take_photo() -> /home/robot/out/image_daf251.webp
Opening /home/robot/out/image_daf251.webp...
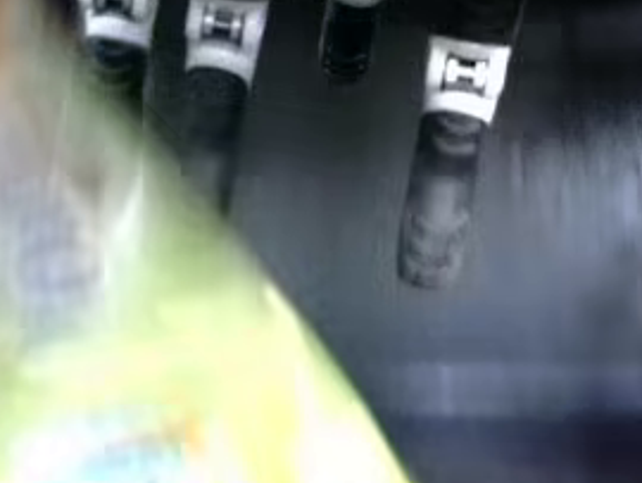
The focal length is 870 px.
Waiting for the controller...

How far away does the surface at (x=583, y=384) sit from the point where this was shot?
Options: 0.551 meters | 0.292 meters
0.292 meters
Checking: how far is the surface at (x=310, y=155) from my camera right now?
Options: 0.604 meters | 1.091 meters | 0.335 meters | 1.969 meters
0.335 meters
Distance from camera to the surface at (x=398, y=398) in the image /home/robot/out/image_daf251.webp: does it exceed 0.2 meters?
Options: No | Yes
Yes
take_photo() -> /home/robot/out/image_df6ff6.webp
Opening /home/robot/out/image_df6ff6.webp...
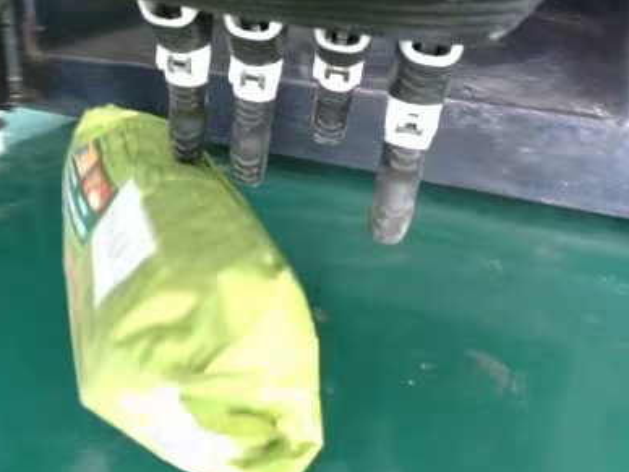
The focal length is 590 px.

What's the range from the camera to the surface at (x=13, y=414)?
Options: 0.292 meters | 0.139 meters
0.139 meters
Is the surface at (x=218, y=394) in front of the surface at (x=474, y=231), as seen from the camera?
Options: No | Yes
Yes
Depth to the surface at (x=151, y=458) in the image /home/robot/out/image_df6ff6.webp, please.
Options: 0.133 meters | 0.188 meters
0.133 meters
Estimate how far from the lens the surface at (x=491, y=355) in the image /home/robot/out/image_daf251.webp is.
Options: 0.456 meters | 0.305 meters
0.305 meters
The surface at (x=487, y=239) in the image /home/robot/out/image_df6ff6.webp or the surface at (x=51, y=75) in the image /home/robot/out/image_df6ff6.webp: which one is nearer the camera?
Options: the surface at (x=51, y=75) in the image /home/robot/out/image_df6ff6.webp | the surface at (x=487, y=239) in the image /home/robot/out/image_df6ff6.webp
the surface at (x=487, y=239) in the image /home/robot/out/image_df6ff6.webp
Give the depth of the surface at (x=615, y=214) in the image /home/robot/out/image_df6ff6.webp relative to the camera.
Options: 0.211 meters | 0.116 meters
0.211 meters
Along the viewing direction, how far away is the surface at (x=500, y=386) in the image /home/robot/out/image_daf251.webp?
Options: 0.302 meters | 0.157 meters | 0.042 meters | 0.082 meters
0.302 meters
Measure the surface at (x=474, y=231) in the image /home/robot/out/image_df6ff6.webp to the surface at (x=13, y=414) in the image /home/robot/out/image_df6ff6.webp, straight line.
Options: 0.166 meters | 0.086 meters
0.166 meters
